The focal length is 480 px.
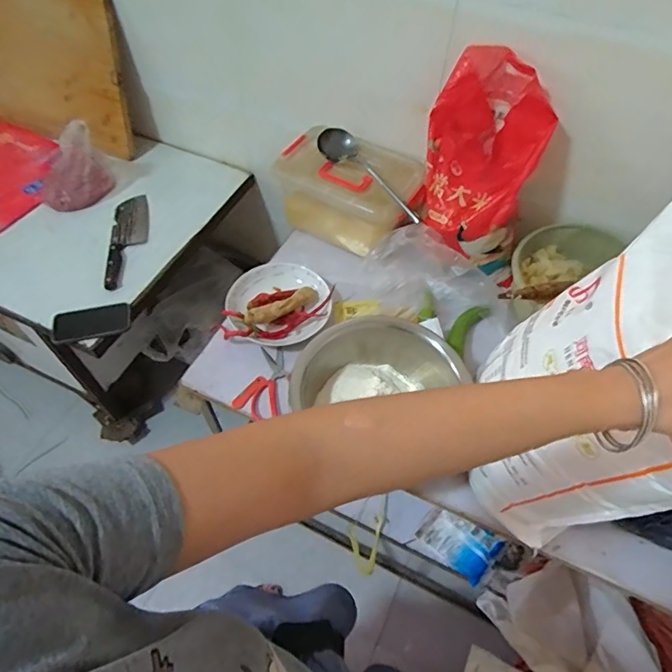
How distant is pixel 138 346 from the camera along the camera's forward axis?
141.3 centimetres

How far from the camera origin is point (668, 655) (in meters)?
0.917

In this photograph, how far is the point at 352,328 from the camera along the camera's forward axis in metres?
0.809

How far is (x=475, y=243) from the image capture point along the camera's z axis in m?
0.907

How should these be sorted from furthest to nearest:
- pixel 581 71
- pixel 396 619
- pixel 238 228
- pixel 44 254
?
pixel 238 228, pixel 396 619, pixel 44 254, pixel 581 71

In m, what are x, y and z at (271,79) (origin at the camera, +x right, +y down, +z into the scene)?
(-0.187, -0.741, 1.398)

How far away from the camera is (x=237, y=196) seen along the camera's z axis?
1.232m

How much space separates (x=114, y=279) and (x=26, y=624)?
97.6cm

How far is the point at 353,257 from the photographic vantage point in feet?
3.316

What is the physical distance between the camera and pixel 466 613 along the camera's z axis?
131.7cm

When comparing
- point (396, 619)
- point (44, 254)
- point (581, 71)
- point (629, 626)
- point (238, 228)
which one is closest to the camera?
point (581, 71)

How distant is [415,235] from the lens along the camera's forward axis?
0.897m

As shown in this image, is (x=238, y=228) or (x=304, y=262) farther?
(x=238, y=228)

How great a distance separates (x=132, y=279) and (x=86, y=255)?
17.5 centimetres

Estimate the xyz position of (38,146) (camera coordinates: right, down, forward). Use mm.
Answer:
(-813, -517, 1320)

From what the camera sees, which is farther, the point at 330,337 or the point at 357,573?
the point at 357,573

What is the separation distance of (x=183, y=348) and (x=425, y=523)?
790mm

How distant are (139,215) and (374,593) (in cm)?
118.8

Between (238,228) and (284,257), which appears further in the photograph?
(238,228)

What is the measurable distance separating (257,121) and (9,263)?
806 millimetres

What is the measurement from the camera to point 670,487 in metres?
0.451

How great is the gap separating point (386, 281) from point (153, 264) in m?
0.544

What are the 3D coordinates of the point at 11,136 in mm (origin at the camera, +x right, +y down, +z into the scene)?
(-931, -573, 1388)
